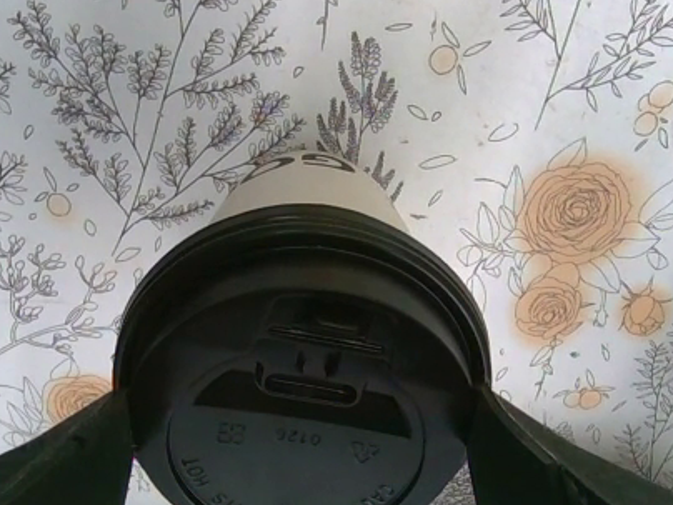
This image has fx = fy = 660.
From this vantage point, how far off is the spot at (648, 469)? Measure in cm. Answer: 30.5 cm
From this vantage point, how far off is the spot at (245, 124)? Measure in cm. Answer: 23.5 cm
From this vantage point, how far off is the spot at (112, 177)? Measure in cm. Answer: 24.2 cm
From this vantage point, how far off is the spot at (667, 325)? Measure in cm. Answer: 27.3 cm
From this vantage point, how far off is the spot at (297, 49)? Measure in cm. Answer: 22.5 cm
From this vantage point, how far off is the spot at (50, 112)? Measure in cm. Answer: 23.1 cm
